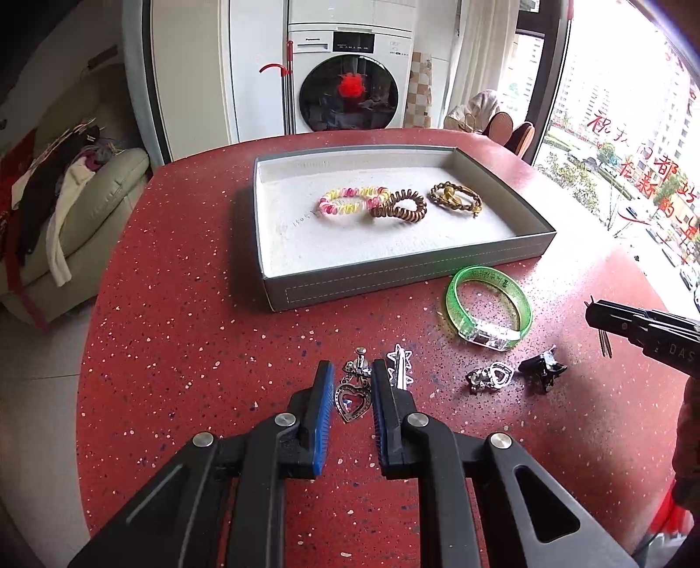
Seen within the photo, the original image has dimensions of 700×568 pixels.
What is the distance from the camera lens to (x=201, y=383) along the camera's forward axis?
0.493 feet

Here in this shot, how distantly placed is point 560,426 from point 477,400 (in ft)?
0.250

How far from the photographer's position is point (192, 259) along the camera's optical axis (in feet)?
0.721

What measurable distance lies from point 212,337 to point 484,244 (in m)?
0.218

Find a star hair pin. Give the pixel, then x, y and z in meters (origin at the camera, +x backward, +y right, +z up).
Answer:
[399, 365], at (-0.157, 0.028, -0.040)

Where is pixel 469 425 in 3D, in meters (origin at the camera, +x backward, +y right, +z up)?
(-0.142, 0.072, -0.078)

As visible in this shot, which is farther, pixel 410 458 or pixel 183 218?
pixel 183 218

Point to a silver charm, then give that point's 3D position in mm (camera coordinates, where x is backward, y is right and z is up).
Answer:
[490,378], at (-155, 90, -52)

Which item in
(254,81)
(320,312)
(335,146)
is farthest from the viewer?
(254,81)

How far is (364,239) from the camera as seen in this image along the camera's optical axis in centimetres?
23.4

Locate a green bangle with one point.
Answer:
(488, 308)

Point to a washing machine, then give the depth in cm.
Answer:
(350, 79), 95.3 cm

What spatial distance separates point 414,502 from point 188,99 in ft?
3.807

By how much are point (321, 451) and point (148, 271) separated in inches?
9.83

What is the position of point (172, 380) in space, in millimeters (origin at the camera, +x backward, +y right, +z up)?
(-149, -124, -56)

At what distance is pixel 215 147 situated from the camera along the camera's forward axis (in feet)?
2.731

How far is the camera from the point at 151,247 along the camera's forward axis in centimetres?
23.2

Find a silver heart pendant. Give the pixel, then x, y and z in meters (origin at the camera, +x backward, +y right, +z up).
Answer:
(351, 400), at (-0.117, -0.001, -0.046)

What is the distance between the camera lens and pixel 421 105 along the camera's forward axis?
1.181m

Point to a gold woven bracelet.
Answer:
[455, 199]

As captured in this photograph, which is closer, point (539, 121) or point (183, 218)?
point (183, 218)

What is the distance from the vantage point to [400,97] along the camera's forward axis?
109.7 cm

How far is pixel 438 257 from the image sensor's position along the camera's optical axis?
0.190 meters
